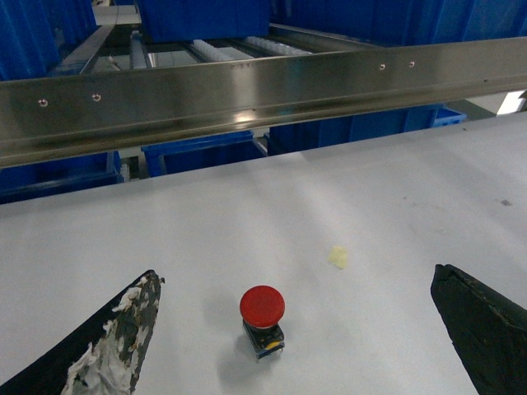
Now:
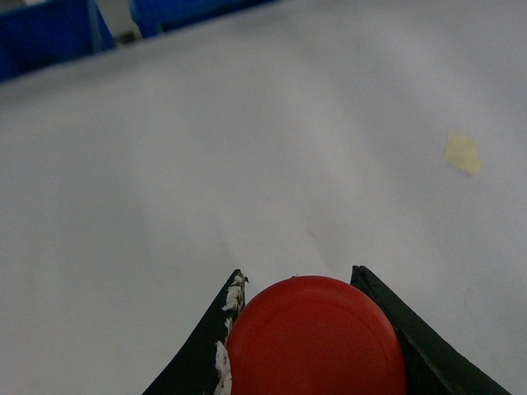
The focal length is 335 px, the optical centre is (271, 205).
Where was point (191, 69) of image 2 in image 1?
[185, 196]
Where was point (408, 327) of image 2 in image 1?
on the gripper
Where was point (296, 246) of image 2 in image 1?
[236, 301]
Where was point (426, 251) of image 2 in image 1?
[310, 308]
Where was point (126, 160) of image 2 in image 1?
[138, 246]
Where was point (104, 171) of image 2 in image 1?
[123, 252]
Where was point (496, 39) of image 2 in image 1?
[368, 195]
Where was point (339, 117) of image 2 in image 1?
[271, 231]
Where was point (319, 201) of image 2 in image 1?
[252, 277]
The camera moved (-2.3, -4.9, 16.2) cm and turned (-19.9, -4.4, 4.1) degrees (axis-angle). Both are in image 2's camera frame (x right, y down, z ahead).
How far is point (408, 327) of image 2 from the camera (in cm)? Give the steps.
Match in image 1: it moves with the camera, so can't triangulate
Depth by eye ~ 7.5 cm
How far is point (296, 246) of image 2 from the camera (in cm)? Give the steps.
Match in image 1: (236, 301)
Lens distortion: small
With the camera's turn undone = (236, 301) rotated by (19.9, 4.4, -4.1) degrees = (265, 183)
Shift in y = 183 - 246 = -63 px
Pixels from centre = 183 - 205 = -22 px
Depth = (focal length * move down - pixels from centre * move ahead) / shift = (335 * (-4.9) - (-22) * 16.2) / (-63) = (-1641.5 - (-356.4)) / (-63) = -1285.1 / (-63) = 20.4 cm
